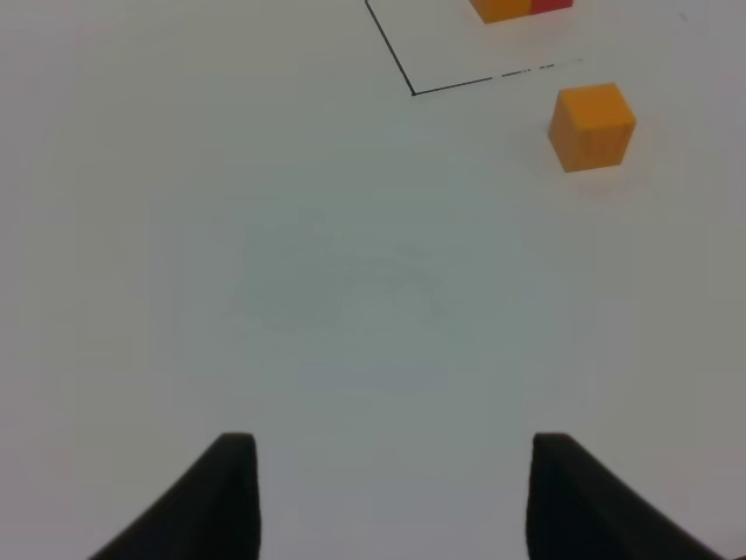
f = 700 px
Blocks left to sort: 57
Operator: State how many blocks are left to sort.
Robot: 57 blocks
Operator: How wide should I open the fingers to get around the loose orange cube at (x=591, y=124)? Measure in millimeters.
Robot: 56 mm, roughly.
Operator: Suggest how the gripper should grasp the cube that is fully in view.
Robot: Close the fingers on two opposite sides.
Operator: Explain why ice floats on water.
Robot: Ice floats because it is less dense than liquid water.
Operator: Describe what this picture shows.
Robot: A pale tabletop seen from above a gripper's two dark fingers, with an orange cube on the right, orange and red blocks partly in view at the top edge, and thin black lines marked on the surface.
